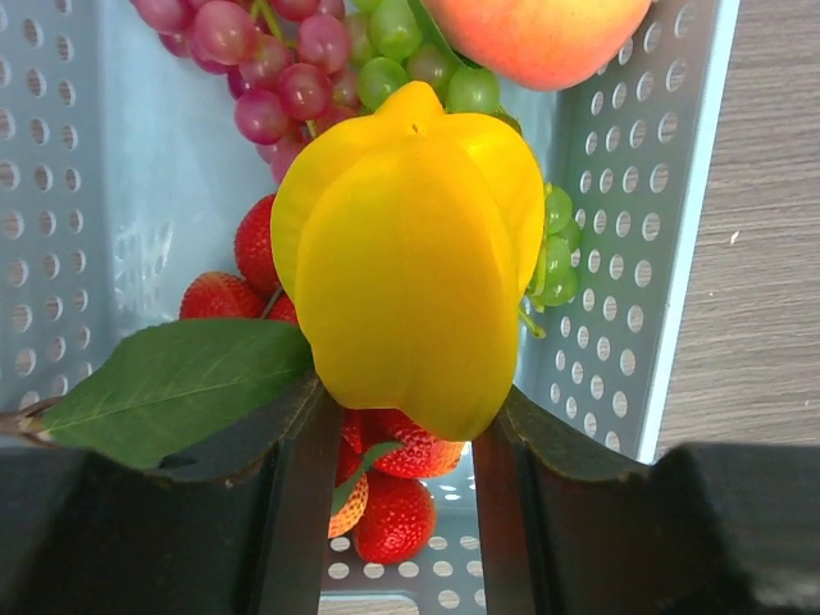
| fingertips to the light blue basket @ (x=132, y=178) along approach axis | 87 mm |
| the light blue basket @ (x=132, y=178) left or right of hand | left |
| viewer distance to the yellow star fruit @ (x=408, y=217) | 86 mm |
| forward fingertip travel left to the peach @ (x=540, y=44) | 69 mm |
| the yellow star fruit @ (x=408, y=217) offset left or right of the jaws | right by 2 mm |
